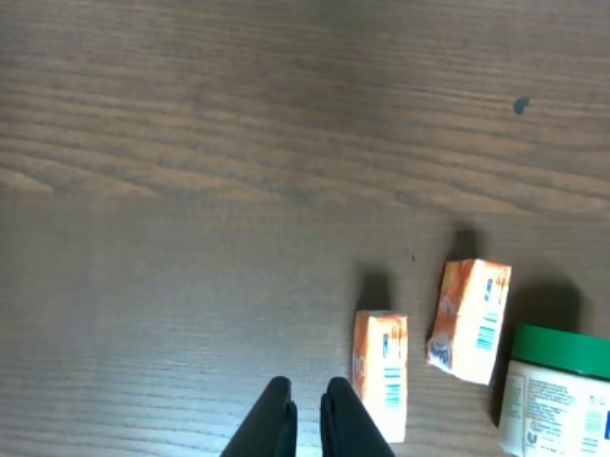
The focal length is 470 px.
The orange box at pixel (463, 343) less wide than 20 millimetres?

Nope

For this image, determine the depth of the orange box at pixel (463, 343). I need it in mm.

287 millimetres

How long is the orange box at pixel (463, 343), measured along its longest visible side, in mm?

72 millimetres

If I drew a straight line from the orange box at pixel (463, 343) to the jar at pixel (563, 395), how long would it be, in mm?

65 millimetres

